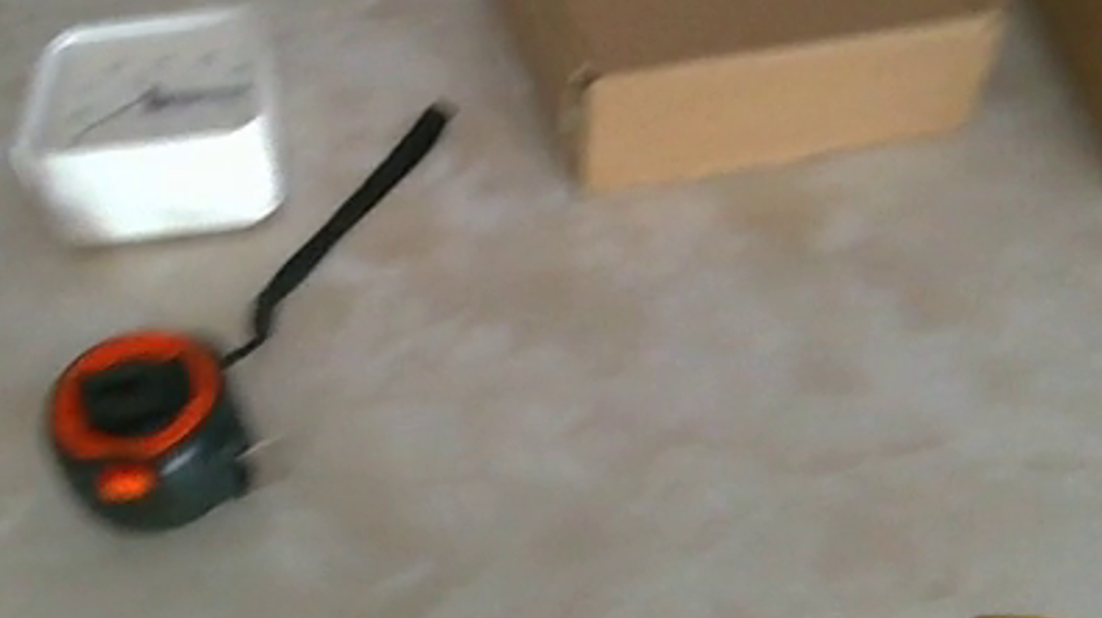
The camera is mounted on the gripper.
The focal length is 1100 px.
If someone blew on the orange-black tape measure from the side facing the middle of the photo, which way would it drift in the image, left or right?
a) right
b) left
b
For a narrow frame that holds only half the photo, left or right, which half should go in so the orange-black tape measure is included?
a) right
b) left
b
